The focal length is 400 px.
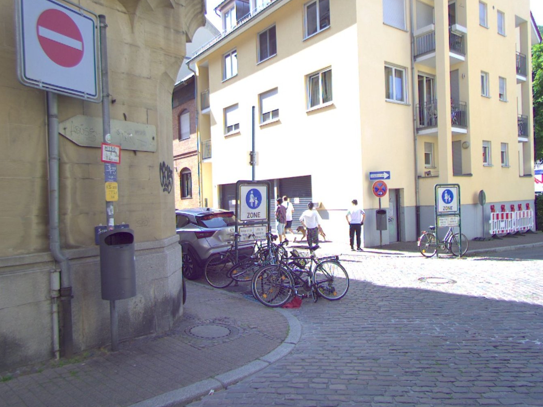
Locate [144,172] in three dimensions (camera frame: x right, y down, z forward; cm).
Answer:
(-160, -38, 497)

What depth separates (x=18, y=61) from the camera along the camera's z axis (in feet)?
11.2

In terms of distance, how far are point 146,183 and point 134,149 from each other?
436 mm

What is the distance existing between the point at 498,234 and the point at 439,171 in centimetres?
370

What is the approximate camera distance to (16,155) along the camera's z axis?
12.8ft

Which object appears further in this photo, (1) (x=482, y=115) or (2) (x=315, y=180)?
(1) (x=482, y=115)

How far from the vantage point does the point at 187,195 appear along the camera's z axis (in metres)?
24.9

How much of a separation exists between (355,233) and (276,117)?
6.70 m

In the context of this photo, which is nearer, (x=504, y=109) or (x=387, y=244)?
(x=387, y=244)

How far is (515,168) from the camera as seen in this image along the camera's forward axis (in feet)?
72.8

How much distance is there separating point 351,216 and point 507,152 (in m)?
9.69

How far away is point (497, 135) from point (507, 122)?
1180 millimetres

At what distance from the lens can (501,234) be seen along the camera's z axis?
53.3 ft

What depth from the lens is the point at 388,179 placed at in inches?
593

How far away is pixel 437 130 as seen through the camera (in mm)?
15365

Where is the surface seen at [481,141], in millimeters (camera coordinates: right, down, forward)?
(8801, -2520, 17178)

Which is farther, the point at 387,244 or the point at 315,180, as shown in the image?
the point at 315,180

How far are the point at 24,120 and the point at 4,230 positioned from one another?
1061 millimetres

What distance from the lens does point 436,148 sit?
50.4 feet

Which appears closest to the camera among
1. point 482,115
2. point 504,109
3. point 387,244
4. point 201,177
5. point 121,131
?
point 121,131

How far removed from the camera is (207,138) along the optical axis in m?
23.7

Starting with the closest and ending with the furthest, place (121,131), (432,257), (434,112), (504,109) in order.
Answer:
(121,131)
(432,257)
(434,112)
(504,109)

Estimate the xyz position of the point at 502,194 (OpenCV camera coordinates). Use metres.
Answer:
(10.20, -0.41, 18.14)
